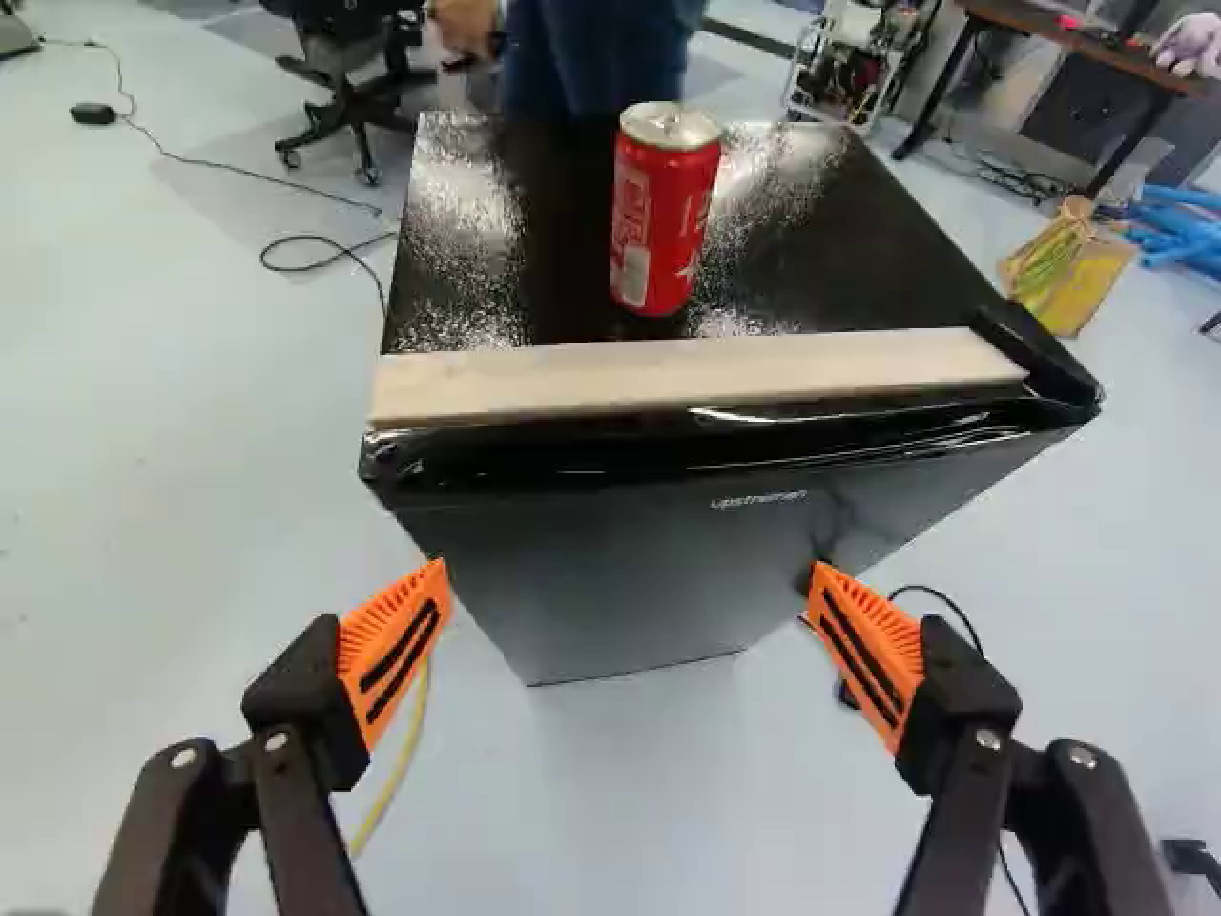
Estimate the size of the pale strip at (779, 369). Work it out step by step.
Actual span ≈ 42.5 cm
Endpoints: (373, 393), (1007, 357)
Apparent span = sqrt((1007 - 373)^2 + (393 - 357)^2) = 635 px
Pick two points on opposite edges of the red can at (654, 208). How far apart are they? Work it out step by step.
Actual span ≈ 5.5 cm
Endpoints: (613, 201), (707, 218)
Apparent span = sqrt((707 - 613)^2 + (218 - 201)^2) = 96 px
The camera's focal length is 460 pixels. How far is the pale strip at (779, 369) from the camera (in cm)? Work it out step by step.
Depth = focal length * actual span / apparent span = 460 * 42.5 / 635 = 30.8 cm
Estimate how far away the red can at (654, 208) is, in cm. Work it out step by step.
Depth = focal length * actual span / apparent span = 460 * 5.5 / 96 = 26.4 cm
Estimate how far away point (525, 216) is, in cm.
36.6
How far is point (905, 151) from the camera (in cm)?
240.1
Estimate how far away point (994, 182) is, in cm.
239.0
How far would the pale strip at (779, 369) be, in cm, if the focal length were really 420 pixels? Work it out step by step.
Depth = focal length * actual span / apparent span = 420 * 42.5 / 635 = 28.1 cm
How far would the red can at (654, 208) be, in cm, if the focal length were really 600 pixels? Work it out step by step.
Depth = focal length * actual span / apparent span = 600 * 5.5 / 96 = 34.4 cm
